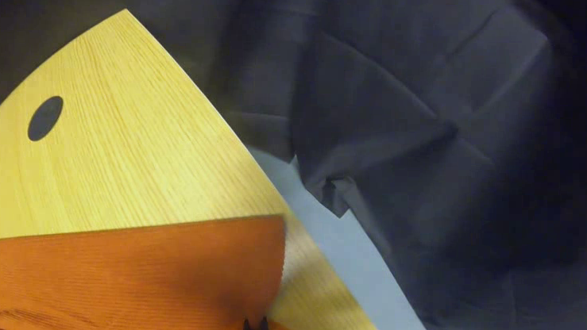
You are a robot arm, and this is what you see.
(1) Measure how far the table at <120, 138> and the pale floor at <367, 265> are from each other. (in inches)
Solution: ~33.7 in.
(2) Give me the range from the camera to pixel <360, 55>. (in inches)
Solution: ~15.9 in.
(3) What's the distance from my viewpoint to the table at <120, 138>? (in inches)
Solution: ~6.3 in.
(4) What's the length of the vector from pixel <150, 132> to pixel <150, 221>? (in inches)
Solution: ~2.9 in.
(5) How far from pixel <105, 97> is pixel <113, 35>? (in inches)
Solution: ~4.9 in.
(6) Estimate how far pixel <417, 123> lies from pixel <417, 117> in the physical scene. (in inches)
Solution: ~0.6 in.
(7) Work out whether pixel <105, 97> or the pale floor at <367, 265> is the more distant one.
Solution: The pale floor at <367, 265>.
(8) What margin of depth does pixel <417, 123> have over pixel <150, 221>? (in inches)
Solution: ~10.6 in.
